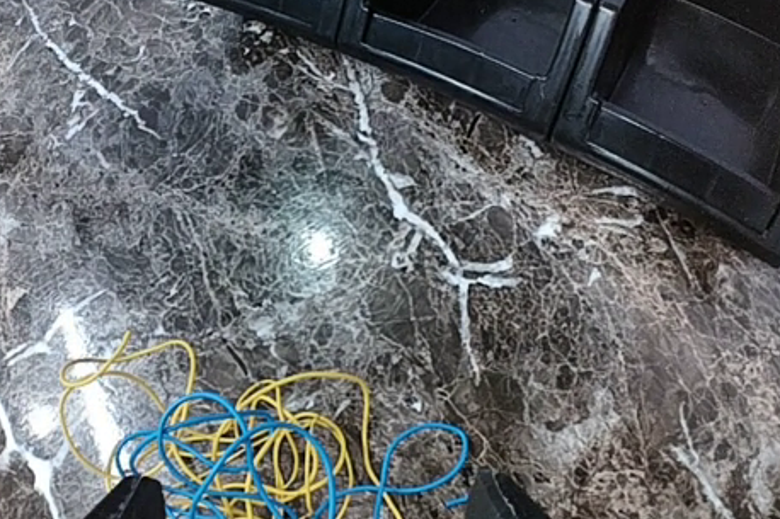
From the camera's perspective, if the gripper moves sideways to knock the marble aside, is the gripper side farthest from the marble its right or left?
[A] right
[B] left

A

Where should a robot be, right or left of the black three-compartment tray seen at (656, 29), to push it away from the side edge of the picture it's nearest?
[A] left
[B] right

B

